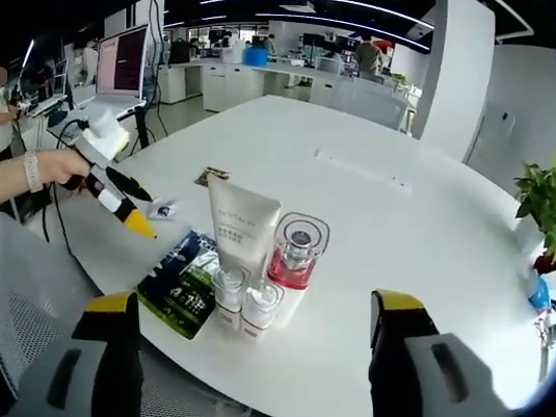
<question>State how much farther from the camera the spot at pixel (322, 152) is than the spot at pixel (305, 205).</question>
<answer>18.9 centimetres</answer>
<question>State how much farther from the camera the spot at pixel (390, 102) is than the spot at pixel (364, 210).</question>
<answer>54.4 centimetres</answer>
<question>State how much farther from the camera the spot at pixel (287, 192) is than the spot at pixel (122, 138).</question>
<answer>21.3 centimetres</answer>
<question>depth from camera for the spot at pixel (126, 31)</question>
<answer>36.8 centimetres</answer>
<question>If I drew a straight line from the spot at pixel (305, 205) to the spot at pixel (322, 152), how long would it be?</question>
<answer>25.8 centimetres</answer>
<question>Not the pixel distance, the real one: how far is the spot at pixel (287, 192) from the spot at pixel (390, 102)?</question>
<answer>96.7 centimetres</answer>
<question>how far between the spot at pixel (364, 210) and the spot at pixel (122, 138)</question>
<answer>46.1 centimetres</answer>
